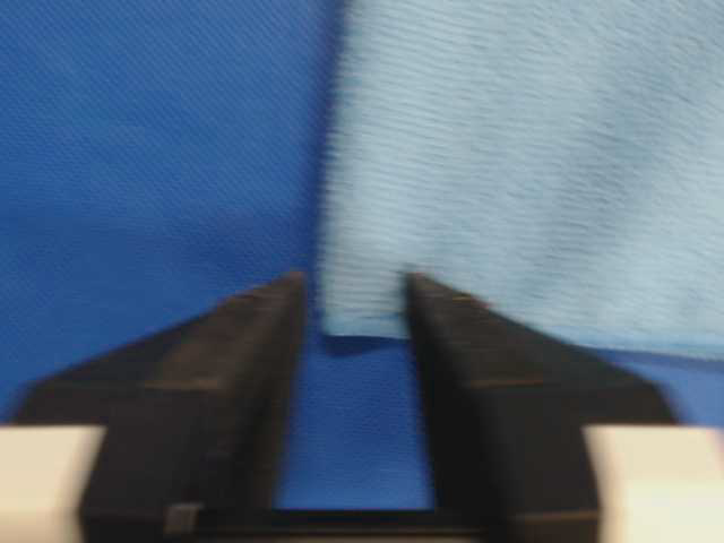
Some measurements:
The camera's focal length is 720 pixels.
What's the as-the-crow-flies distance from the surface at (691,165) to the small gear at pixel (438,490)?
No small gear in view
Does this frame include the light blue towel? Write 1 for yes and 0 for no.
1
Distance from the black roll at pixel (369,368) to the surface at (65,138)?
Not in the image
